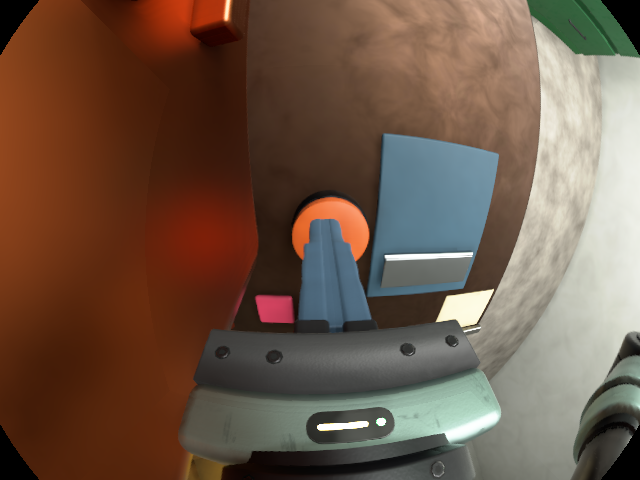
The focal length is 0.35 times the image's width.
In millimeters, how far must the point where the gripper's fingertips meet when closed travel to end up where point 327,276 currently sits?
70

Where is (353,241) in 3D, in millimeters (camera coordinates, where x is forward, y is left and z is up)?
(297, -45, -2)

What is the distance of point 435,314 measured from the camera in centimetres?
43.7

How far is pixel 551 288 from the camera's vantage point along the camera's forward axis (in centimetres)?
161.6

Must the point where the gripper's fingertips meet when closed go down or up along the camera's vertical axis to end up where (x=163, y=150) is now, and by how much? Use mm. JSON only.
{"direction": "up", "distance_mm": 36}

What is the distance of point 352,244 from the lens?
29.9 centimetres

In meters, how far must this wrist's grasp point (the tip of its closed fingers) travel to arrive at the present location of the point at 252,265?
0.137

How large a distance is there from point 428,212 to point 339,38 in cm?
28.9

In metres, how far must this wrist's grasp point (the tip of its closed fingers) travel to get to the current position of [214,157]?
0.101

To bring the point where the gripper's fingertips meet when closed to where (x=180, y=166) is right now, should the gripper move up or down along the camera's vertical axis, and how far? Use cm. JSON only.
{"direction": "up", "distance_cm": 3.3}

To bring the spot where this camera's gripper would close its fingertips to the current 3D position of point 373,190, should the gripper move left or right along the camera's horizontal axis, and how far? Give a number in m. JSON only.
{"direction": "right", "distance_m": 0.074}

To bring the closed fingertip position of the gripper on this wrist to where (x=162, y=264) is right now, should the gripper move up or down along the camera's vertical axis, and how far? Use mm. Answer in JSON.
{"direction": "down", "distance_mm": 20}

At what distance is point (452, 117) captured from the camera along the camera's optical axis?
257mm

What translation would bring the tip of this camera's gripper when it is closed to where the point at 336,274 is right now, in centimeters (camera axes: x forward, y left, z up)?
(-6.4, -0.4, -2.5)

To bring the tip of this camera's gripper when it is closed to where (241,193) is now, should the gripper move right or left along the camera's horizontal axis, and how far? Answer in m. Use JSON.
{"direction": "left", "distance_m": 0.083}

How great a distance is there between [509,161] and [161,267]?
0.486 meters

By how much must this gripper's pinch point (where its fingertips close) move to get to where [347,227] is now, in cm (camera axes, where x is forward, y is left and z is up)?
(12.0, -3.2, 0.8)

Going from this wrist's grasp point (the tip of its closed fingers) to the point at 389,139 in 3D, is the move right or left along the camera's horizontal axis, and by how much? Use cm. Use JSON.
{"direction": "right", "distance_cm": 9.1}

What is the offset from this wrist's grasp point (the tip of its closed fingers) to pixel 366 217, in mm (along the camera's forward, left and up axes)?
(163, -67, 26)

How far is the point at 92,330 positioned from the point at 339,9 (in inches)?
15.34
